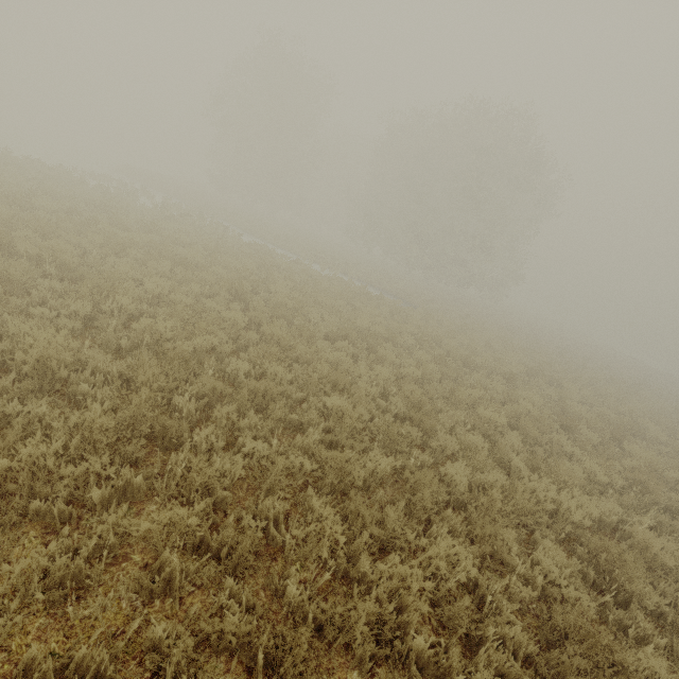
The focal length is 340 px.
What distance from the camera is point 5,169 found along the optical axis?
14117 mm

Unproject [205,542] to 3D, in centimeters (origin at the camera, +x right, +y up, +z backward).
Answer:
(-133, -202, -338)

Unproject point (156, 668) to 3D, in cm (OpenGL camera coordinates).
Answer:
(-135, -243, -251)

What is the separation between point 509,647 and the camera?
3361 millimetres

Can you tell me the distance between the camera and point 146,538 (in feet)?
11.0

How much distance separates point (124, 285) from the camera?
7457mm

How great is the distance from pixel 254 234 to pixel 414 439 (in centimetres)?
2467

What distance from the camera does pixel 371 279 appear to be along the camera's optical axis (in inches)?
1014

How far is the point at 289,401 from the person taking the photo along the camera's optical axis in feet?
20.3

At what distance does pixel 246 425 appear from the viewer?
5.02 meters

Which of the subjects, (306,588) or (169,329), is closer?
(306,588)

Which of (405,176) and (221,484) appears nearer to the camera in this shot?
(221,484)

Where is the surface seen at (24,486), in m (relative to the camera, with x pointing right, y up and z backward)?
(-3.13, -1.46, -3.37)

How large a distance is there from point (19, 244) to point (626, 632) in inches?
474

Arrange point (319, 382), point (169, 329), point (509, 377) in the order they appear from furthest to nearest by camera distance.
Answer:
point (509, 377)
point (319, 382)
point (169, 329)

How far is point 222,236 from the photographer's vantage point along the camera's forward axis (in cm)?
1739

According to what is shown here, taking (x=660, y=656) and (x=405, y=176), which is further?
(x=405, y=176)

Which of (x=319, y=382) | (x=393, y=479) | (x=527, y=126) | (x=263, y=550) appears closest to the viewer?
(x=263, y=550)

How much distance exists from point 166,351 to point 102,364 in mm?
868

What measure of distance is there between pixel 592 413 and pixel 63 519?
1379 cm
